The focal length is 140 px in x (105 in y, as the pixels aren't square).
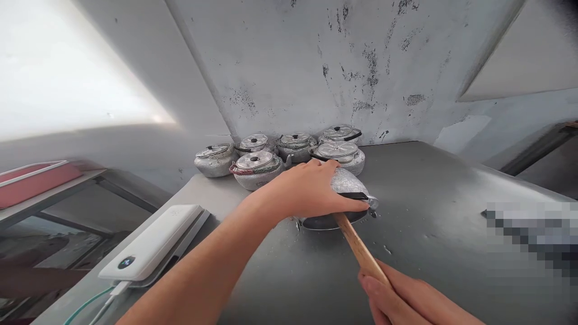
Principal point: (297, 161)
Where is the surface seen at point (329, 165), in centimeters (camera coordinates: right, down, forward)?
(4.9, 0.9, 21.7)

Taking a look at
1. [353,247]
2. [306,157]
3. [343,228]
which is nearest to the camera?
[353,247]

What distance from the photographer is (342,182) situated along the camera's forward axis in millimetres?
211

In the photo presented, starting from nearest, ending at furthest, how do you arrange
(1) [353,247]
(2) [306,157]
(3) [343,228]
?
(1) [353,247]
(3) [343,228]
(2) [306,157]

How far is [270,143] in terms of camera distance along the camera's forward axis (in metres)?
0.505

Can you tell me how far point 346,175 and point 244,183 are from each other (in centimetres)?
26.8

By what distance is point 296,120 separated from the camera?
541 millimetres

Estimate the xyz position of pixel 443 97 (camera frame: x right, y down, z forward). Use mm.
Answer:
(494, -288, 481)

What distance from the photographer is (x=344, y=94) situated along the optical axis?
0.478m

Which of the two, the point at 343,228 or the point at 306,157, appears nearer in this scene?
the point at 343,228

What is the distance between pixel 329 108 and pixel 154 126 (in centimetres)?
66.3

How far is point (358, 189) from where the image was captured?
21.3cm

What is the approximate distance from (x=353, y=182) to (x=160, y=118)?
70.5 cm

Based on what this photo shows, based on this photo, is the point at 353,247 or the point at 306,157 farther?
the point at 306,157

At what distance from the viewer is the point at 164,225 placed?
0.265 m

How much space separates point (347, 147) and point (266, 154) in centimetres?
22.5

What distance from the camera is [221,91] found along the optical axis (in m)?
0.465

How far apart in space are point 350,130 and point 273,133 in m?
0.292

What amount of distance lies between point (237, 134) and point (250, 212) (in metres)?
0.533

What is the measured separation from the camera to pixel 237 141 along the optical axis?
1.976 ft

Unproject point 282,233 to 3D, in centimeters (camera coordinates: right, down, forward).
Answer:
(-2.8, 18.6, 27.7)

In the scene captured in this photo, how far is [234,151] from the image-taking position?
0.508 metres
